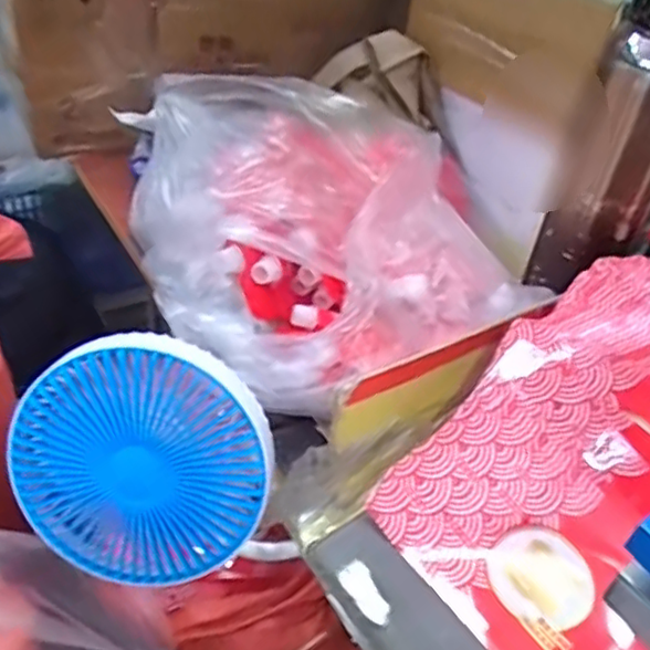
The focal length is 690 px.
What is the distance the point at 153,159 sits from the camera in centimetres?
66.7

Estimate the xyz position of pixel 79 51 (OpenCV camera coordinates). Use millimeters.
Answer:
(-282, -314, 789)

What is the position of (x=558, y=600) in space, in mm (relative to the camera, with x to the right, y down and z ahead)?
(140, 165, 412)

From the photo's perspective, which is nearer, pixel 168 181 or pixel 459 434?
pixel 459 434

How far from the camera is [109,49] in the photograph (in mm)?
806

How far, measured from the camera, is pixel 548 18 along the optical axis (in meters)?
0.606

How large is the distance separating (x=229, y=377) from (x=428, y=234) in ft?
0.794

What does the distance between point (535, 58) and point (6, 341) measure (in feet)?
2.729

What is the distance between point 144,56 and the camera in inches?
32.83

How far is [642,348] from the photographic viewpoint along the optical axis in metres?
0.485

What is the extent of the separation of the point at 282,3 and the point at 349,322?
50.8 cm

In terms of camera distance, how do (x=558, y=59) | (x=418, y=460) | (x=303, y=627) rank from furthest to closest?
1. (x=303, y=627)
2. (x=558, y=59)
3. (x=418, y=460)

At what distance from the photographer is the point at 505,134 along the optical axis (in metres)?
0.667

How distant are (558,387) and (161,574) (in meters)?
0.300

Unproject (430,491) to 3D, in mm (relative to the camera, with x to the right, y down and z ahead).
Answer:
(70, 111, 457)

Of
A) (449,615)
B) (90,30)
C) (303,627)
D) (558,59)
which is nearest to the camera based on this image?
(449,615)

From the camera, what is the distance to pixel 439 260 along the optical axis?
59.5 centimetres

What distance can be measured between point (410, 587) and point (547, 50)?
0.465m

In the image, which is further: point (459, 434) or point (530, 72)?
point (530, 72)

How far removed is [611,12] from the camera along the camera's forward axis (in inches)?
21.90

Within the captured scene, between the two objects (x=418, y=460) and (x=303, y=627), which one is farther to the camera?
(x=303, y=627)

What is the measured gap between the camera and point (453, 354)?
19.62 inches

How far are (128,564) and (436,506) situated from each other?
0.211m
